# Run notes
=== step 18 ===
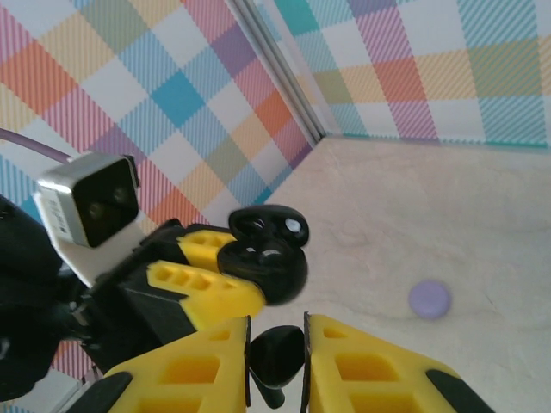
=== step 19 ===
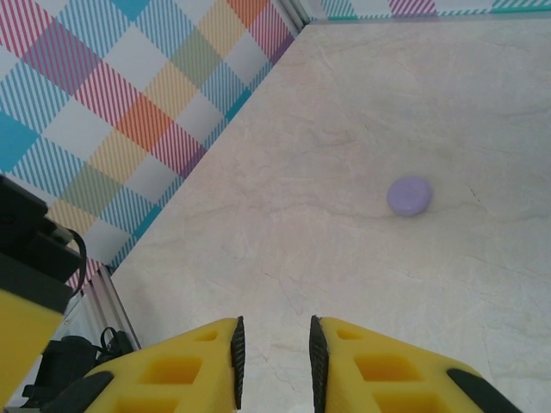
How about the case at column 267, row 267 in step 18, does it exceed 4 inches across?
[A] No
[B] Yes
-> A
